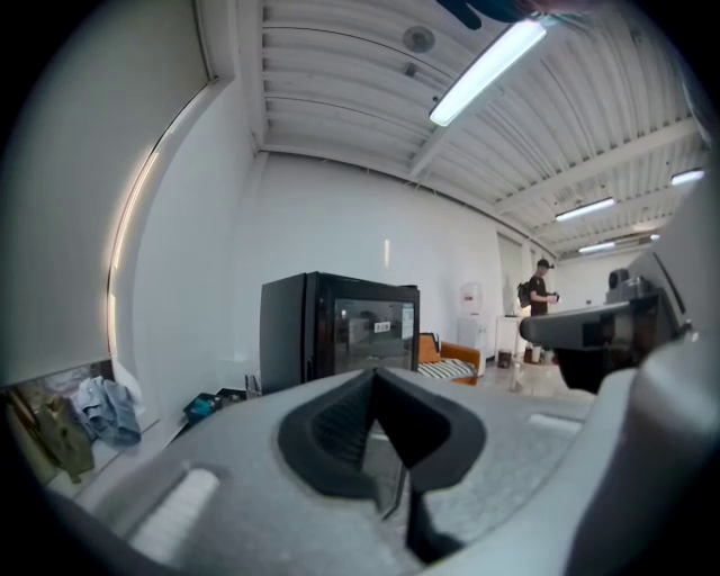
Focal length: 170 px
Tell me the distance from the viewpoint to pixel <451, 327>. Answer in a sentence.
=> From where the picture was taken, pixel <451, 327> is about 2.14 m away.
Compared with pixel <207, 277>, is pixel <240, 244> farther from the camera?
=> yep
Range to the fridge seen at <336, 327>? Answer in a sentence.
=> The photo places the fridge seen at <336, 327> at a depth of 0.31 m.
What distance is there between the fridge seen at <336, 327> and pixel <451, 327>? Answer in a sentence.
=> The fridge seen at <336, 327> and pixel <451, 327> sit about 2.26 m from each other.
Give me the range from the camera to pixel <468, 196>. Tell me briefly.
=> The photo places pixel <468, 196> at a depth of 2.34 m.
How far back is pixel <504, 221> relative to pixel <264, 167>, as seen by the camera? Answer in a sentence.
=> With pixel <264, 167> set to zero depth, pixel <504, 221> sits at 1.11 m.
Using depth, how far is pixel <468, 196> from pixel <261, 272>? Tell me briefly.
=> The estimated distance from pixel <261, 272> to pixel <468, 196> is 3.13 m.
